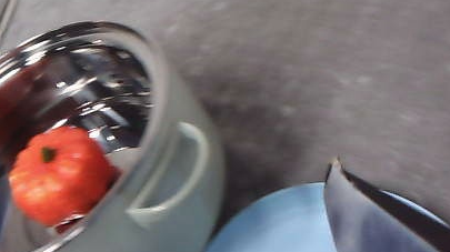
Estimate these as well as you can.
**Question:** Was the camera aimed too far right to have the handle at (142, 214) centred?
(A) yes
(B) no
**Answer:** A

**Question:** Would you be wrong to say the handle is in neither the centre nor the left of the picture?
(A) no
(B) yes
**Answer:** B

